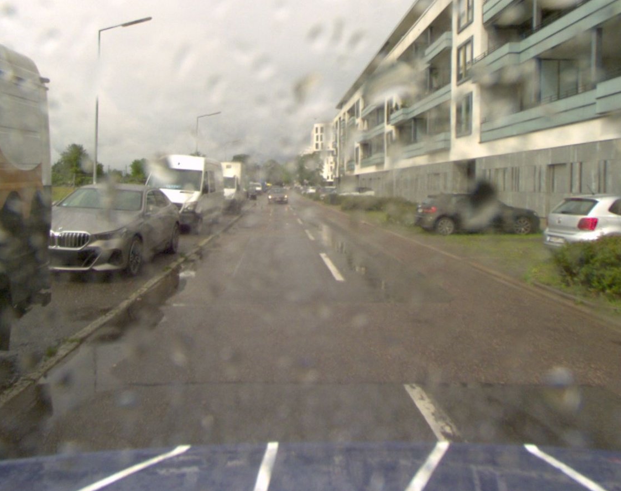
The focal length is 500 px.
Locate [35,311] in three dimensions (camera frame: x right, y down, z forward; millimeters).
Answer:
(-2661, 619, 4737)

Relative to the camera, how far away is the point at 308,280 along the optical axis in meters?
8.86

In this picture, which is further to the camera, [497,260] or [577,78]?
[577,78]

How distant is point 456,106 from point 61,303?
1274 inches

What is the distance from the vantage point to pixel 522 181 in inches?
1013

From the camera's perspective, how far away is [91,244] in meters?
7.22

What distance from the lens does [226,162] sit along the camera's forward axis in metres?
27.9

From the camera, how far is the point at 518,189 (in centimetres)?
2618

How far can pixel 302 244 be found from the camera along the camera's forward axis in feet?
45.8

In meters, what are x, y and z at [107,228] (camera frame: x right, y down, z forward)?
(-3.28, -0.28, 7.83)

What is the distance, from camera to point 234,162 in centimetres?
2792

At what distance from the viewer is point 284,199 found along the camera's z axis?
151 ft

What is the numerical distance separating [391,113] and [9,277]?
175 ft

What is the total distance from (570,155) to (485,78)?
934 centimetres

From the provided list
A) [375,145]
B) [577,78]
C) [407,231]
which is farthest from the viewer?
[375,145]

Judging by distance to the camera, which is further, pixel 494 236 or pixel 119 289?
pixel 494 236

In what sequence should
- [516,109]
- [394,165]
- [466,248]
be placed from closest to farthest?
[466,248] < [516,109] < [394,165]

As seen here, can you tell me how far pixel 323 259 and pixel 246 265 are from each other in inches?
69.3

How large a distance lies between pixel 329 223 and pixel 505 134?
1246 centimetres

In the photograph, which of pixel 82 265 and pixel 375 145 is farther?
pixel 375 145

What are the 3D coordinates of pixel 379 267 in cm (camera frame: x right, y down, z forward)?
(132, 39, 1035)

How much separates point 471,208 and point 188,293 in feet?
37.6

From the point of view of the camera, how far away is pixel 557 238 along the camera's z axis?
10.6m
